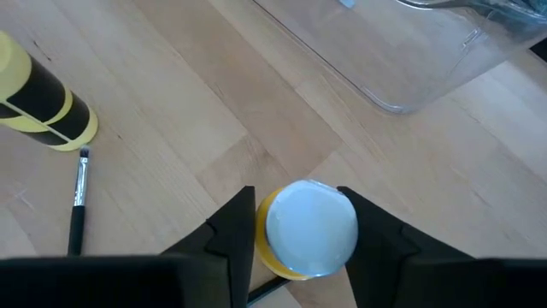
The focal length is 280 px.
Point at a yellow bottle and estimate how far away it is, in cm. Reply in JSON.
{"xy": [309, 231], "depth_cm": 7.6}
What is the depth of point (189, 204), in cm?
17.2
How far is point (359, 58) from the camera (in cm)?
22.0
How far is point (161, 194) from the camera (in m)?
0.173
